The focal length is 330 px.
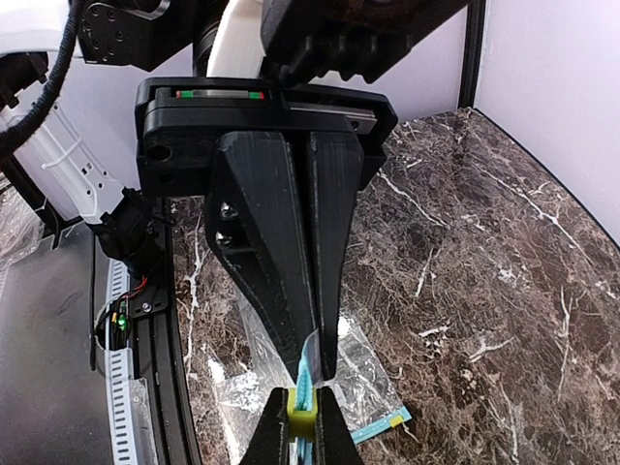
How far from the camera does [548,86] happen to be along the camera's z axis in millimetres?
462

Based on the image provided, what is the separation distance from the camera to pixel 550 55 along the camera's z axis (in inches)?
16.78

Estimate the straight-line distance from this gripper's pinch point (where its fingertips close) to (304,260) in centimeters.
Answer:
4.4

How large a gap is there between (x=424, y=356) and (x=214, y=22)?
0.388m

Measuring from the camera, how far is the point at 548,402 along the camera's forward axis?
0.940ft

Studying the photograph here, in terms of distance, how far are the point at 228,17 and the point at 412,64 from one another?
65.8 centimetres

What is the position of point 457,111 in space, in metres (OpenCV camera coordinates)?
(0.359, -0.278, 0.669)

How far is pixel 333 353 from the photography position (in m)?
0.097

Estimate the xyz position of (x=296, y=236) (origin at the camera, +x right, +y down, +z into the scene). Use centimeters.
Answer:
(-0.1, 0.1, 9.6)

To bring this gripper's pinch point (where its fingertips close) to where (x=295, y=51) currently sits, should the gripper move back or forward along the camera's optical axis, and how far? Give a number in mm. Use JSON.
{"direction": "back", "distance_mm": 23}

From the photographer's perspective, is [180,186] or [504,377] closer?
[180,186]

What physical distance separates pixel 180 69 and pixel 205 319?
0.413 m

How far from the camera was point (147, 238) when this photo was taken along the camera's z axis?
1.524 feet

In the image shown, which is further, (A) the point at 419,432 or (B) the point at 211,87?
(A) the point at 419,432

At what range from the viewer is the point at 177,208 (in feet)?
1.943

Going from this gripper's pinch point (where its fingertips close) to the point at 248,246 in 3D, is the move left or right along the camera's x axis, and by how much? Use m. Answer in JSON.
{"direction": "left", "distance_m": 0.021}

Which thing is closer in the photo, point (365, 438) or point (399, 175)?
point (365, 438)

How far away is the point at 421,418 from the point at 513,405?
116mm

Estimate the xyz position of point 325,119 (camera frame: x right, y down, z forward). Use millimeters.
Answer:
(8, -38, 108)

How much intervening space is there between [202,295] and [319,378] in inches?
15.73

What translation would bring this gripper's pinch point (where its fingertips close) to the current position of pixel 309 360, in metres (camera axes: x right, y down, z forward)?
(0.002, -0.015, -0.001)

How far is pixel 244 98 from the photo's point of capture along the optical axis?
102 mm

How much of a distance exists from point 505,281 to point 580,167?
30.1 centimetres

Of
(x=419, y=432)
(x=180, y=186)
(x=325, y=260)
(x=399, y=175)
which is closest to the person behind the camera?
(x=325, y=260)

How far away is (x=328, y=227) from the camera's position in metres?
0.100

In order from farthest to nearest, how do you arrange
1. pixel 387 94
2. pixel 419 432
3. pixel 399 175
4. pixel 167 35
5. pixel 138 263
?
pixel 387 94 → pixel 399 175 → pixel 138 263 → pixel 419 432 → pixel 167 35

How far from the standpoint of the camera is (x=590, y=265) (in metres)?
0.381
